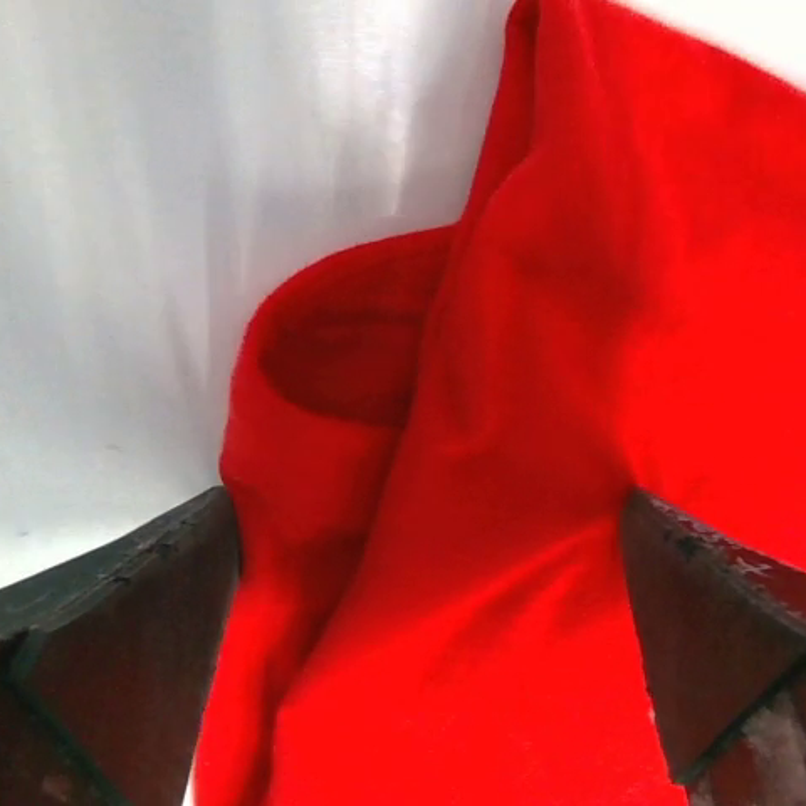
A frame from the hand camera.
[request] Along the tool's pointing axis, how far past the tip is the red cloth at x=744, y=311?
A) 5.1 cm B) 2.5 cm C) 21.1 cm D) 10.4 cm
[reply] B
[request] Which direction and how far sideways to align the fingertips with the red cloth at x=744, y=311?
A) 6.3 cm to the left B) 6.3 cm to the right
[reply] B
